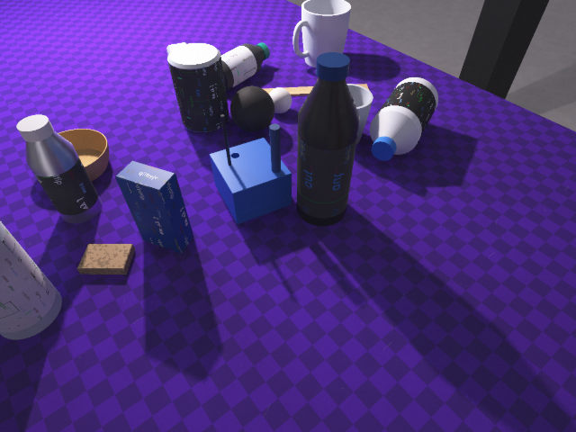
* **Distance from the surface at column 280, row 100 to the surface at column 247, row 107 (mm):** 76
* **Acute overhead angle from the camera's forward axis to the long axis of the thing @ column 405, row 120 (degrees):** 30
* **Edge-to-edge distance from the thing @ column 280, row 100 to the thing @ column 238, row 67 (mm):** 78
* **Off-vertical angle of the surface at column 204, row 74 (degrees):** 0
